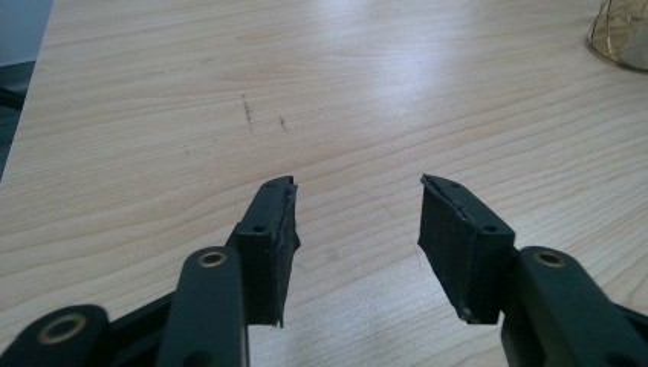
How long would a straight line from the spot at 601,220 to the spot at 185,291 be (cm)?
20.8
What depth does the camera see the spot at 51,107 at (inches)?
9.4
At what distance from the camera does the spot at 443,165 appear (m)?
0.200
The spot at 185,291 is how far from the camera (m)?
0.060
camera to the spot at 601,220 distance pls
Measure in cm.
17.5
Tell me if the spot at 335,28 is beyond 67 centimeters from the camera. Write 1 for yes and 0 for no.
0
